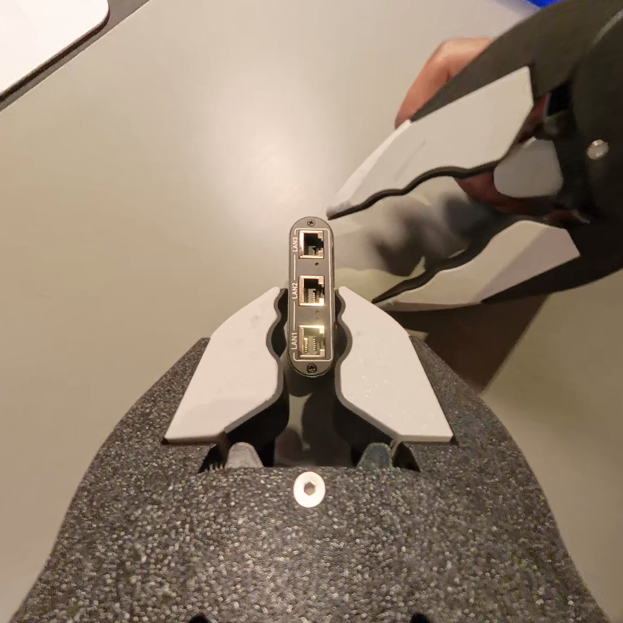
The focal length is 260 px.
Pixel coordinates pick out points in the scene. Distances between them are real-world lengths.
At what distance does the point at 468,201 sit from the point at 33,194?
30.8cm

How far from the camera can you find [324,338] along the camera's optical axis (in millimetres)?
119

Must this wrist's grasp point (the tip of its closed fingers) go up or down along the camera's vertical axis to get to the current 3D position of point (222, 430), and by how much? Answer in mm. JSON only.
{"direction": "down", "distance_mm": 39}

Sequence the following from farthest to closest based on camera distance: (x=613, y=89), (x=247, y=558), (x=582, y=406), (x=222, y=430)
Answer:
(x=582, y=406) > (x=613, y=89) > (x=222, y=430) > (x=247, y=558)

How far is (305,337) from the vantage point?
0.119 m

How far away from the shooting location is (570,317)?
17.9 cm

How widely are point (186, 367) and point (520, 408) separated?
7.59 inches

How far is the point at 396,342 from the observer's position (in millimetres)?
91

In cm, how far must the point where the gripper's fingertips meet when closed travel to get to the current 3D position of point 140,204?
13.9

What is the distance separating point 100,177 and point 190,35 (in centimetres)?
15.0

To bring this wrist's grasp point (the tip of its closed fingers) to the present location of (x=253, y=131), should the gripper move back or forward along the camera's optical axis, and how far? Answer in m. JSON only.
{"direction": "forward", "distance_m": 0.057}

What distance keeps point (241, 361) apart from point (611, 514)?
0.231 meters

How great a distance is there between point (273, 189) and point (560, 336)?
0.222 meters

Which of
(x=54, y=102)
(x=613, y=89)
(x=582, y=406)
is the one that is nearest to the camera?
(x=613, y=89)

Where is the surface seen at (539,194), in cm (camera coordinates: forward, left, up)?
(12.8, -11.1, 5.7)

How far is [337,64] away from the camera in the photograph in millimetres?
221

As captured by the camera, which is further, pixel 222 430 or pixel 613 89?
pixel 613 89

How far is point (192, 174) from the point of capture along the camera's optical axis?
18.9cm

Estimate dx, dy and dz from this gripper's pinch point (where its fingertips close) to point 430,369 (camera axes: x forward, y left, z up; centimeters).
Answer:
(-6.3, -3.7, -2.8)

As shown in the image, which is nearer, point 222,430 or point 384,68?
point 222,430

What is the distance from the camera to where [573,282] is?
11.6 centimetres

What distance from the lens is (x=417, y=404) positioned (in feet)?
0.230

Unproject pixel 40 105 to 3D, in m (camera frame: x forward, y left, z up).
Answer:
(0.195, 0.202, 0.154)

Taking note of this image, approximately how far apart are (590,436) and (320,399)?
0.551 ft

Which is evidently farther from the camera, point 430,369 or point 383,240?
point 383,240

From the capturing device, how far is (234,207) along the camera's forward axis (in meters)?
0.185

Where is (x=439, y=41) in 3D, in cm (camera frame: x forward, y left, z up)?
(23.4, -11.4, 24.1)
